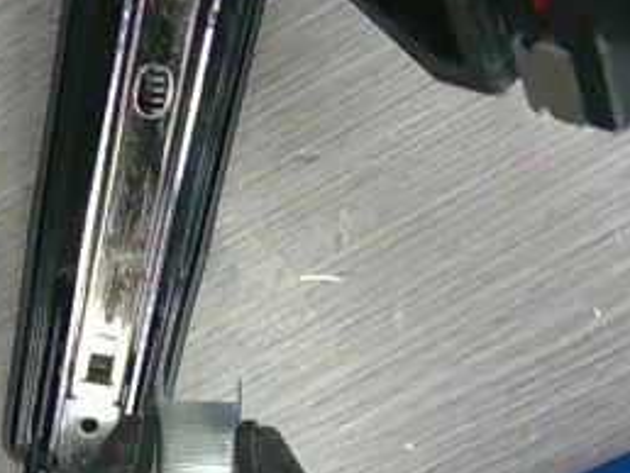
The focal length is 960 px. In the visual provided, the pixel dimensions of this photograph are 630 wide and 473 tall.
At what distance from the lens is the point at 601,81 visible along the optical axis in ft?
0.272

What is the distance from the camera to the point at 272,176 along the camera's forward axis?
0.218 meters

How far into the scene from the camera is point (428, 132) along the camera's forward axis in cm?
22.3

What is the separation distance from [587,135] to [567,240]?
0.025 metres

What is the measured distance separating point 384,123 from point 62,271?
0.258 feet

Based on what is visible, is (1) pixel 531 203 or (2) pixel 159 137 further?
(1) pixel 531 203

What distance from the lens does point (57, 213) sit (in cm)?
20.0

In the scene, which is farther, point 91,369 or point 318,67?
point 318,67

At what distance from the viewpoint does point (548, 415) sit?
0.249 meters

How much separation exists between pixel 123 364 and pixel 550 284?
0.108 meters

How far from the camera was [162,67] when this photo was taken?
0.563ft

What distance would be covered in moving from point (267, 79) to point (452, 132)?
0.145ft

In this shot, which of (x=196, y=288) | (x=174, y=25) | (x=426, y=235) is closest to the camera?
(x=174, y=25)

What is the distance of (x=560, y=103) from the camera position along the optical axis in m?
0.089

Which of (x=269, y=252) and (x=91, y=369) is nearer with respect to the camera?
(x=91, y=369)

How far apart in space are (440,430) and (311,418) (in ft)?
0.111

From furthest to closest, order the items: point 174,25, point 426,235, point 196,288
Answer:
point 426,235, point 196,288, point 174,25

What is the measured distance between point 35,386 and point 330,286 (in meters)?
0.072

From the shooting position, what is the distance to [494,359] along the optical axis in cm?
24.2

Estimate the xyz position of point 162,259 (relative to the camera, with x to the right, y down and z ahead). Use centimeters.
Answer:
(-3.0, 0.5, 18.6)

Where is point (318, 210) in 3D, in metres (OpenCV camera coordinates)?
(0.000, -0.006, 0.222)

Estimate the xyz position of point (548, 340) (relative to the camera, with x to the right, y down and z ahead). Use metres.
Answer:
(0.057, 0.026, 0.243)

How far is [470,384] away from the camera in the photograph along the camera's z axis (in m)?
0.242
